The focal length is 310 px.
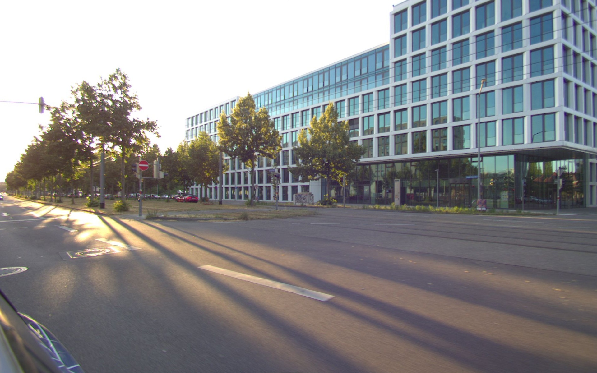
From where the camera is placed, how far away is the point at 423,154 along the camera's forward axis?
41.0 m

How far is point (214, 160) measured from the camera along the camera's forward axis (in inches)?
1377

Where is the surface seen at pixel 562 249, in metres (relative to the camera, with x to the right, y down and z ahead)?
(6.24, 1.44, 7.20)

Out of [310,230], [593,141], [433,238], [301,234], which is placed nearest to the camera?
[433,238]

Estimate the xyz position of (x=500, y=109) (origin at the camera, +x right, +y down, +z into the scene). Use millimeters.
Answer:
(23251, -8333, 34947)

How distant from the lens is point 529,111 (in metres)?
32.9

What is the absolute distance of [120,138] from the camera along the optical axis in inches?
766

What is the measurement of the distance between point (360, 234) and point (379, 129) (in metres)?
39.5

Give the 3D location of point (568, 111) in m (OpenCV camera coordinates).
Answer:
(27.90, -7.28, 31.54)

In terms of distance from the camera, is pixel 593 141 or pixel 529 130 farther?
pixel 593 141

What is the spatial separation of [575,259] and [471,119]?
117 ft

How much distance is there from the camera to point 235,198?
68.1 metres

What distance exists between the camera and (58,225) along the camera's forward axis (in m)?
14.9

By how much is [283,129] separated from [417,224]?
51.2m

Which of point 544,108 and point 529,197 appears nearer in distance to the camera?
point 544,108

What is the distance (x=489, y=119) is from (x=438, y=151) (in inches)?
259

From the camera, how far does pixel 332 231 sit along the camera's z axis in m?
10.7

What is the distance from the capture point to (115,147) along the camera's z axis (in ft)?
72.5

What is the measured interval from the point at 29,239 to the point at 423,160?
42870 mm

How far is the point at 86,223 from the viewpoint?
15.9 meters

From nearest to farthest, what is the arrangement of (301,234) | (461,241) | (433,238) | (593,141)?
(461,241) → (433,238) → (301,234) → (593,141)

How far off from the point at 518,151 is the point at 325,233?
34100 millimetres
